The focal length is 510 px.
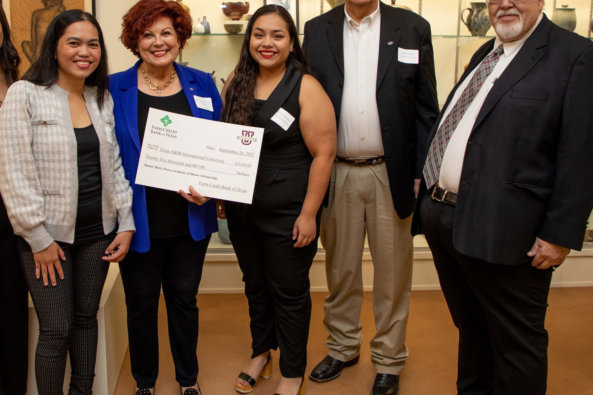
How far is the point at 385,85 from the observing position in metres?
2.39

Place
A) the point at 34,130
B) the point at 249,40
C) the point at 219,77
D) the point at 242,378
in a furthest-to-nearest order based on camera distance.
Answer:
the point at 219,77, the point at 242,378, the point at 249,40, the point at 34,130

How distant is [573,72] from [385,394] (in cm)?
171

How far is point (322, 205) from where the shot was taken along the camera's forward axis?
2.38 meters

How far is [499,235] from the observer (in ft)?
6.13

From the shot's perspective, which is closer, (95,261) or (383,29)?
(95,261)

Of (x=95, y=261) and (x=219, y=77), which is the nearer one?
(x=95, y=261)

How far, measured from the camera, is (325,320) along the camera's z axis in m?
2.87

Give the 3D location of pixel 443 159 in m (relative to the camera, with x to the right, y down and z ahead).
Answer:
(0.57, -0.15, 2.05)

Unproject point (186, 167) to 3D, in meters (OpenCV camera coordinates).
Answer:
(-0.45, -0.12, 2.07)

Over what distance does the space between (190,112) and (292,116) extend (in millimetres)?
429

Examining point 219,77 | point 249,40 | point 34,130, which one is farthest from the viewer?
point 219,77

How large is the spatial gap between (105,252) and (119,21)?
101 inches

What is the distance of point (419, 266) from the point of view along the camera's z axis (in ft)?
13.2

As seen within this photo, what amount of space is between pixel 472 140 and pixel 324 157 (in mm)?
597

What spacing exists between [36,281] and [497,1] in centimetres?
201

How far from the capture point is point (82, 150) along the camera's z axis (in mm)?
1874

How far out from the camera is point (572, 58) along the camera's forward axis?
177 centimetres

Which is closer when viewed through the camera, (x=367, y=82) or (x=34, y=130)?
(x=34, y=130)

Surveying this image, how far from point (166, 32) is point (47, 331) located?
1265mm

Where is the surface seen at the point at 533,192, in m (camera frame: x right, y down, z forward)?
(0.82, -0.02, 1.84)

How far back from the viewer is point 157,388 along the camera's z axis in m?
2.65

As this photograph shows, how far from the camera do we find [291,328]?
2.41 m
